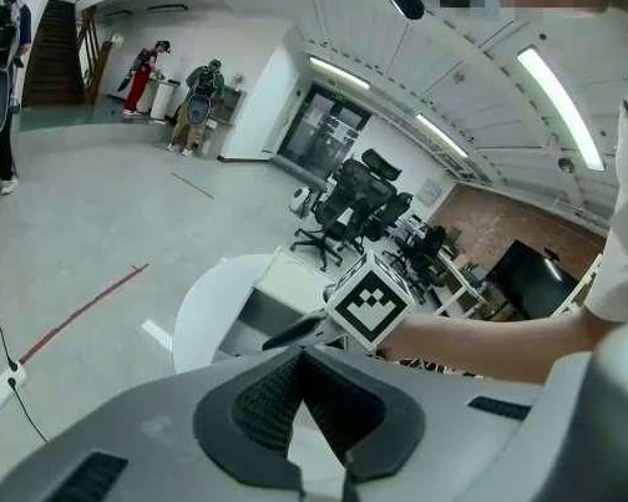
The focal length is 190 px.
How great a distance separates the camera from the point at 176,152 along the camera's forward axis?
90.70 inches

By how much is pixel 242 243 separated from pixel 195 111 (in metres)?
2.260

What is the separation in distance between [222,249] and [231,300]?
116.6 cm

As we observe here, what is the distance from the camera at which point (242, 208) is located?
6.579 ft

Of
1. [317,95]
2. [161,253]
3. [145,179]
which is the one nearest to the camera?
[161,253]

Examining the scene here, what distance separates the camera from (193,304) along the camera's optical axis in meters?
0.274

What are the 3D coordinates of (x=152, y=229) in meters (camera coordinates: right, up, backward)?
(-1.151, 0.159, -1.077)

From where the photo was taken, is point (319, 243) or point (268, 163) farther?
point (268, 163)

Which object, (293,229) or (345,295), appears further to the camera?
(293,229)

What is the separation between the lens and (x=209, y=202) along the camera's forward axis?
1752 millimetres

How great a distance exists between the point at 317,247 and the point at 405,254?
1932 mm

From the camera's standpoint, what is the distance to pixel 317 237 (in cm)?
208.5

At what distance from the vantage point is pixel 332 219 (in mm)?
1619

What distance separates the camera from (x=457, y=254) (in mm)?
3125

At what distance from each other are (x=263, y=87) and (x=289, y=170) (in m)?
2.211

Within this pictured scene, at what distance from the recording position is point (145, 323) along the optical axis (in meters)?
0.654

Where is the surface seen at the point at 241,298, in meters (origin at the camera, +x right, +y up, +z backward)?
(-0.135, -0.089, -0.328)

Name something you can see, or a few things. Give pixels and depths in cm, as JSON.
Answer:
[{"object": "table", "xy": [199, 312], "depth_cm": 26.8}]
